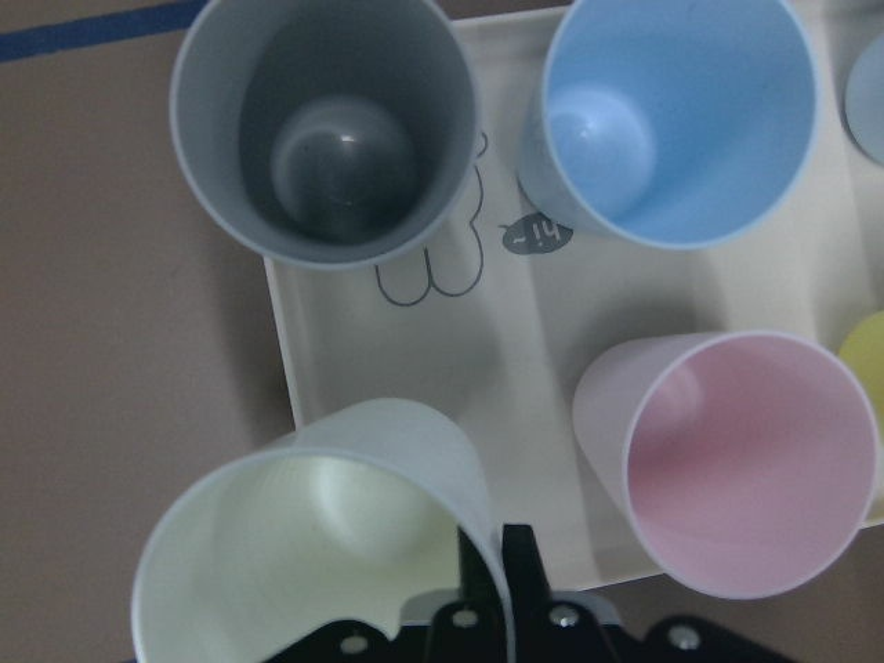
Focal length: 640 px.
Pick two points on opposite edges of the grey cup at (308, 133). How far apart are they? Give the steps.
Physical size ≈ 7.4 cm
Endpoints: (173, 133), (477, 133)
Size in the image = 477 - 173 = 304 px
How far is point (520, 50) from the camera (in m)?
0.239
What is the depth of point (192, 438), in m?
0.242
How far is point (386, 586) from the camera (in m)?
0.206
